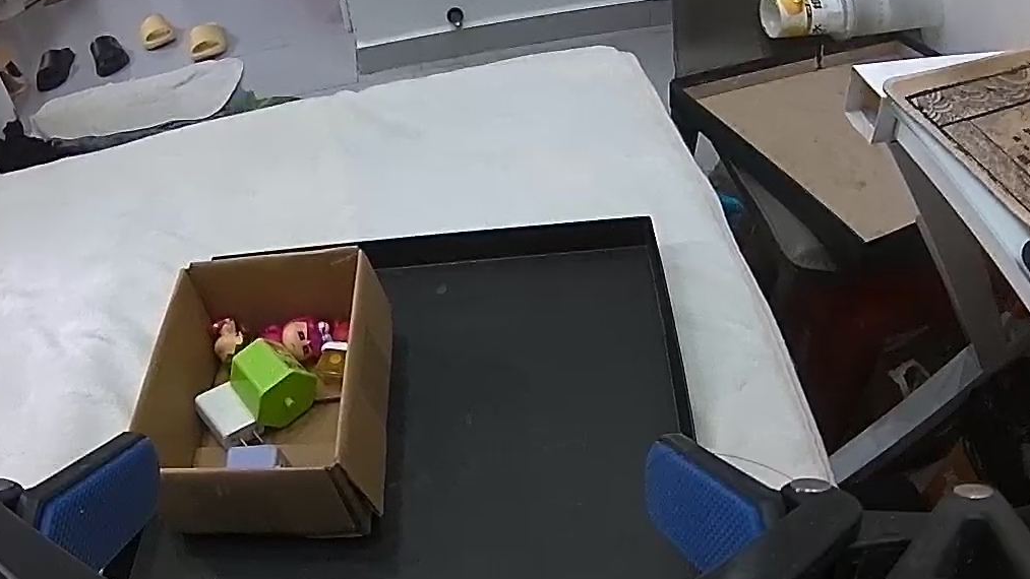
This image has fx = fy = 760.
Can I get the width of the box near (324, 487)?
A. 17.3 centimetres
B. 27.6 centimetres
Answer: A. 17.3 centimetres
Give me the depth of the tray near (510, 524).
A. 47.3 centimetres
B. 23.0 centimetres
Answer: A. 47.3 centimetres
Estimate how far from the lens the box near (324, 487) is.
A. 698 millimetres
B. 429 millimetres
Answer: B. 429 millimetres
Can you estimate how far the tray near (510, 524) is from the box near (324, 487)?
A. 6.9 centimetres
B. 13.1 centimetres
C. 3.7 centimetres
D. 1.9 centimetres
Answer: B. 13.1 centimetres
